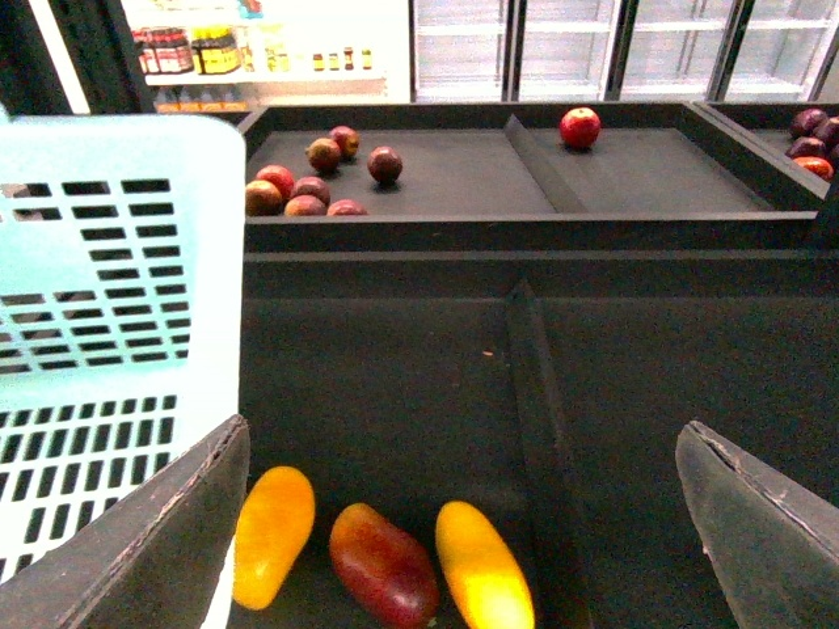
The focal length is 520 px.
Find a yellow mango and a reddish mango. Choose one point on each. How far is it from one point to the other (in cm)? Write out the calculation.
Yellow mango: pixel (484, 570), depth ≈ 42.0 cm
Reddish mango: pixel (383, 568), depth ≈ 42.1 cm
Gap in the image plane ≈ 8.2 cm
Depth gap = 42.1 − 42.0 = 0.1 cm
Total distance = √(gap in the image plane² + depth gap²) = √(8.2² + 0.1²) = 8.2 cm
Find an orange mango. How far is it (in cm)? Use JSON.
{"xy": [273, 535], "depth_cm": 43.1}
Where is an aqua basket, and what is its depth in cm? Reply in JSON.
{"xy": [119, 150], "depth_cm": 28.1}
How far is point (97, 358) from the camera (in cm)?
38.7
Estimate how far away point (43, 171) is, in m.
0.281
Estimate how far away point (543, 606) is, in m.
0.449
